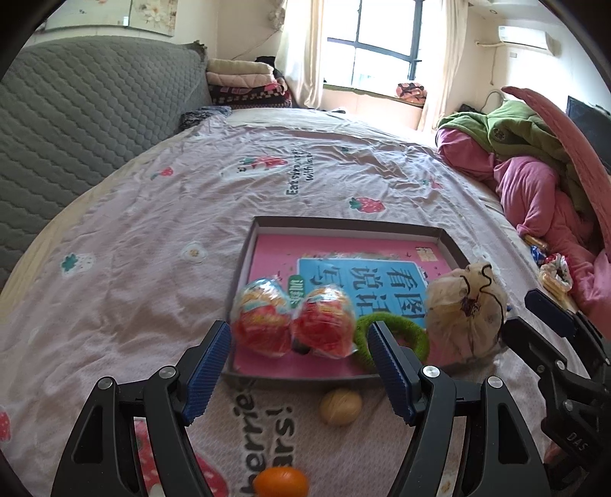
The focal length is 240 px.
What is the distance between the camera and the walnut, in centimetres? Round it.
15
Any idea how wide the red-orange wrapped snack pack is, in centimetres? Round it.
5
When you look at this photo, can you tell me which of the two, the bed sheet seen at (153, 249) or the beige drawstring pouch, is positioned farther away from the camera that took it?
bed sheet
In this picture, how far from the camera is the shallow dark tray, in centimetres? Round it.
33
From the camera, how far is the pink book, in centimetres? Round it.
32
